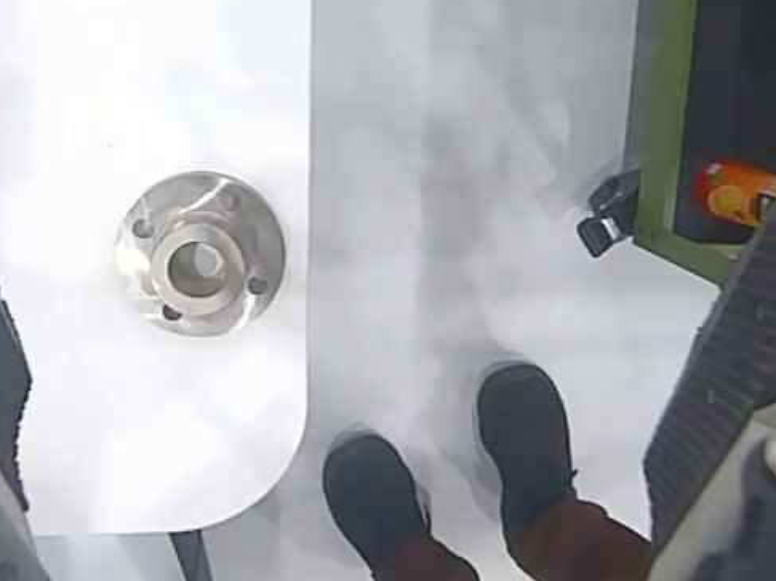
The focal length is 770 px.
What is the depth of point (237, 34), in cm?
25.0
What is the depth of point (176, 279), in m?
0.24
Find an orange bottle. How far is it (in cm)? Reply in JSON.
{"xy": [733, 194], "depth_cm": 74.7}
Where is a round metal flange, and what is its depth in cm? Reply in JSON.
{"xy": [199, 252], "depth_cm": 24.8}
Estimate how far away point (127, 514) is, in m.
0.28
